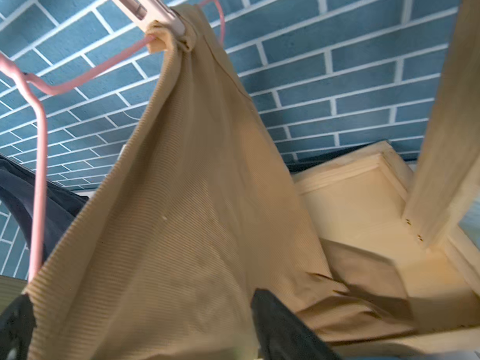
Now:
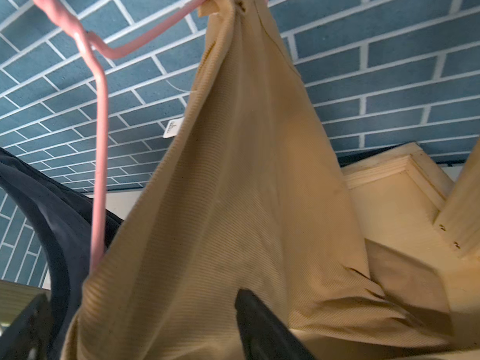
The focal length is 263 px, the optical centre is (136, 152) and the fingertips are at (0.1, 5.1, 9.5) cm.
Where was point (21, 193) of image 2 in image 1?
[9, 194]
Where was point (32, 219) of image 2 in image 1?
[18, 219]
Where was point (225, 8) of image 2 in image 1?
[170, 47]
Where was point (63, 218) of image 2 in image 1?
[50, 217]
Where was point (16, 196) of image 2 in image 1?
[4, 197]
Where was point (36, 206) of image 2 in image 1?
[23, 206]
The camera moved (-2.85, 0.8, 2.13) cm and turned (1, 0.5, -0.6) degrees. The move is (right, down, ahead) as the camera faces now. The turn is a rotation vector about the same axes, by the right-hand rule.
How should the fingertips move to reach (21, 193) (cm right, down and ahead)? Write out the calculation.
Match in image 1: (9, 194)
Lens distortion: small
With the camera's turn undone = (9, 194) rotated by (-1, -0.5, 0.6) degrees = (5, 198)
Disparity in x = 5 − 21 = -16 px
Pixels from centre = 5 − 136 = -131 px
Depth = (focal length × move right − pixels from centre × move ahead) / disparity = (263 × (-2.85) − (-131) × 2.13) / (-16) = (-749.55 − (-279.03)) / (-16) = -470.52 / (-16) = 29.4 cm
Right of the camera ≈ -12.9 cm
Down from the camera ≈ 4.3 cm
Offset = (right, down, depth) − fingertips = (-12.9, 4.3, 29.4) − (0.1, 5.1, 9.5) = (-13.0, -0.8, 19.9) cm
Would closing now pinch that exact spot? no
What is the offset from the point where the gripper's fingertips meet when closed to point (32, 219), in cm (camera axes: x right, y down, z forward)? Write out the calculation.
Match in image 1: (18, 219)
Lens distortion: small
With the camera's turn undone = (18, 219) rotated by (-1, -0.5, 0.6) degrees = (14, 223)
Disparity in x = 14 − 32 = -18 px
Pixels from centre = 14 − 136 = -122 px
Depth = (focal length × move right − pixels from centre × move ahead) / disparity = (263 × (-2.85) − (-122) × 2.13) / (-18) = (-749.55 − (-259.86)) / (-18) = -489.69 / (-18) = 27.2 cm
Right of the camera ≈ -10.8 cm
Down from the camera ≈ 6.4 cm
Offset = (right, down, depth) − fingertips = (-10.8, 6.4, 27.2) − (0.1, 5.1, 9.5) = (-10.9, 1.3, 17.7) cm
Would closing now pinch that exact spot? no
